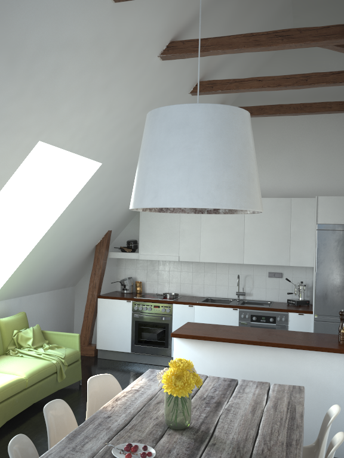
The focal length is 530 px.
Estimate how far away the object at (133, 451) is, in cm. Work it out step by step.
Edge pixels: (119, 452), (142, 449)
Real span ≈ 10.6 cm
Span in the image = √((142 - 119)² + (452 - 449)²) = 23 px
Depth = focal length × real span / span in the image = 530 × 10.6 / 23 = 244.3 cm
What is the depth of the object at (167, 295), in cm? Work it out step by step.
Edge pixels: (156, 295), (178, 295)
Real span ≈ 33.0 cm
Span in the image = 178 - 156 = 22 px
Depth = focal length × real span / span in the image = 530 × 33.0 / 22 = 795.0 cm
